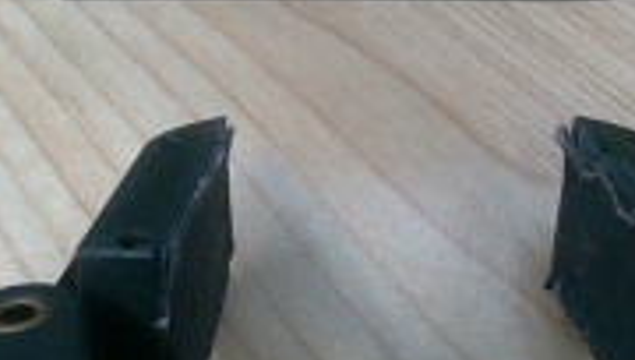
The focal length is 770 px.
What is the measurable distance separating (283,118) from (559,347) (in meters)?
0.054

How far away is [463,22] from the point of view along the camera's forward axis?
0.132 meters

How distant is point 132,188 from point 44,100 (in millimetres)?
60

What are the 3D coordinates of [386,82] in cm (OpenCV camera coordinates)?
(1.1, -1.6, 12.7)

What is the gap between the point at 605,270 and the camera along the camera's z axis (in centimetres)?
8.0

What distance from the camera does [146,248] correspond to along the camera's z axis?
6.9cm

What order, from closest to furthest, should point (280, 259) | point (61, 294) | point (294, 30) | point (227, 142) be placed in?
point (61, 294) < point (227, 142) < point (280, 259) < point (294, 30)

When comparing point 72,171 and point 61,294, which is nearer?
point 61,294

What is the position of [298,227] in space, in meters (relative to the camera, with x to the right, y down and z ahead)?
(-0.003, 0.007, 0.116)

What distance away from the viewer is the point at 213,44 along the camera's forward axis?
13.3cm

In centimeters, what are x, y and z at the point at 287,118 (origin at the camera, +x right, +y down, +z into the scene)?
(-0.5, -1.0, 12.5)

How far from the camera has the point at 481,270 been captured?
0.111m

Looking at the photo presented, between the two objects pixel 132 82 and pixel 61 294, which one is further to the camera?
pixel 132 82

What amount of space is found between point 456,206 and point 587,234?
3.3 cm

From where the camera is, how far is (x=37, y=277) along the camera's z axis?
0.113 m

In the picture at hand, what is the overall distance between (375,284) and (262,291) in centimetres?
1.6

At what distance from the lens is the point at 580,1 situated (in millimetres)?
133

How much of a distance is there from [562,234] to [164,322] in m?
0.049

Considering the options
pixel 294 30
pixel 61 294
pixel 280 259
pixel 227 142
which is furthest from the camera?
pixel 294 30

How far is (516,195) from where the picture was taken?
0.380 ft

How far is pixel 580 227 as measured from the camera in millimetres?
85

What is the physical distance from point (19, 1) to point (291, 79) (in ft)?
0.180
